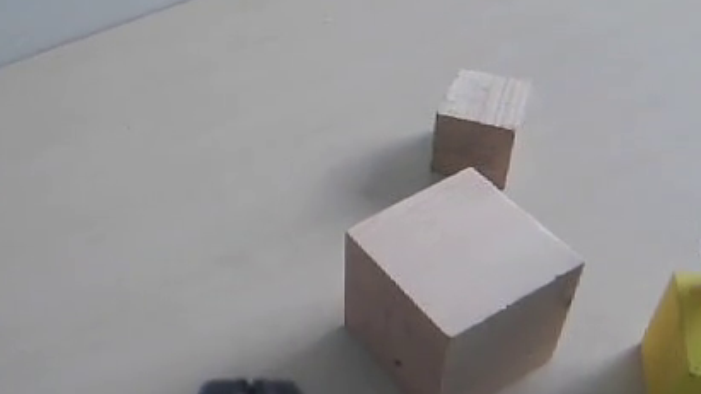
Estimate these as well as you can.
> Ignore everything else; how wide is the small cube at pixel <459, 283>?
10.7 cm.
